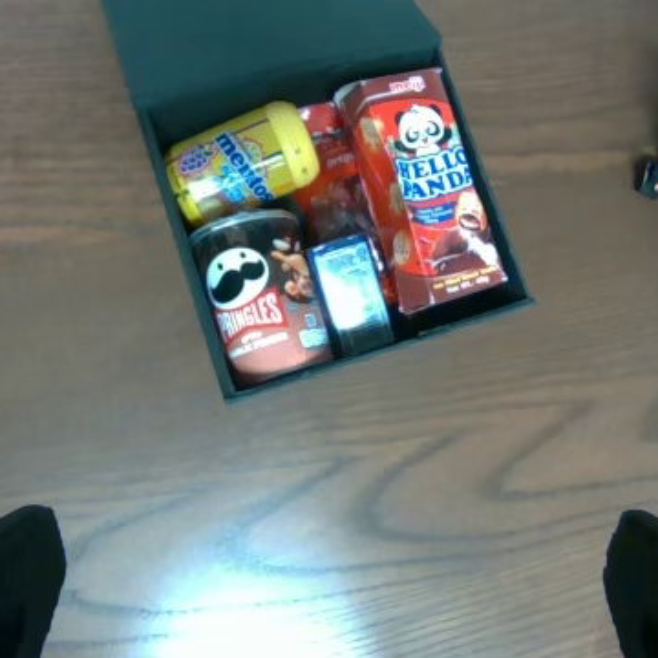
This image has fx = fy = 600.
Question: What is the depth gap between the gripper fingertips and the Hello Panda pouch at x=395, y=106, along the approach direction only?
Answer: Roughly 30.8 centimeters ahead of the tips.

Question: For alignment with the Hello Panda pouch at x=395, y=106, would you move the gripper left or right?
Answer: Going by the photo, right.

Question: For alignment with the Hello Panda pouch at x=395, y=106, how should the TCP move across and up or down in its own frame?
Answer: It's 4.0 centimeters right and 3.6 centimeters up in the gripper's frame.

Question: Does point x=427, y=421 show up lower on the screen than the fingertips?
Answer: No.

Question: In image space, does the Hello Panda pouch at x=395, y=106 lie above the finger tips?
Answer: Yes.

